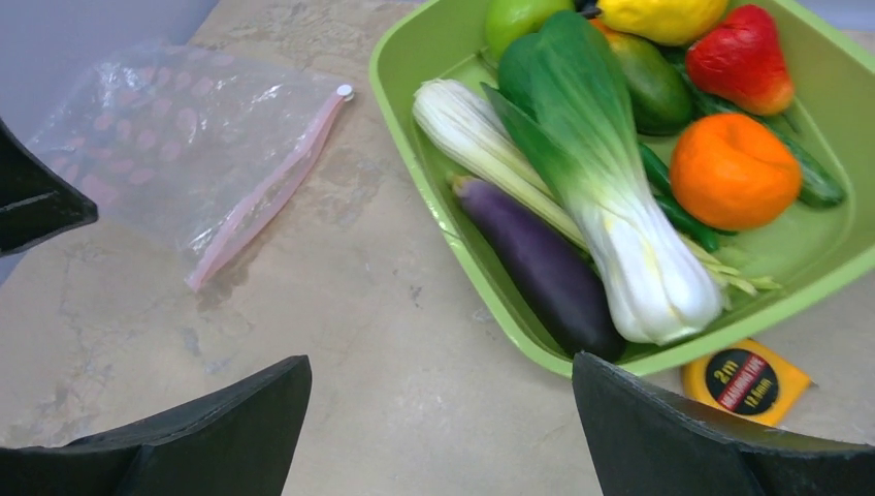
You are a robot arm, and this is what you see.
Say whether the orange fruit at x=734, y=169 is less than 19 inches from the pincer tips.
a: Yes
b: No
a
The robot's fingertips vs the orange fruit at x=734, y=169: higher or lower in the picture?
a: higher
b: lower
b
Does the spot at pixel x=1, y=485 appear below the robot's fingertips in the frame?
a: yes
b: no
a
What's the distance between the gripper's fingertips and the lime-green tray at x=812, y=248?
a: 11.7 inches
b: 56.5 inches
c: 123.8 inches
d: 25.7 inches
a
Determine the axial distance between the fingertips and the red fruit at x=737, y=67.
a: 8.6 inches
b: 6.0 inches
a
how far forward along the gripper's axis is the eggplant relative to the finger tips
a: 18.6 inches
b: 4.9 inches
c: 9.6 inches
b
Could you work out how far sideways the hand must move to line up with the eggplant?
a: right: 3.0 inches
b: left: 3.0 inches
a
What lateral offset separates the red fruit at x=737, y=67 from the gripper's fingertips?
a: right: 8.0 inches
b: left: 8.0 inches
a
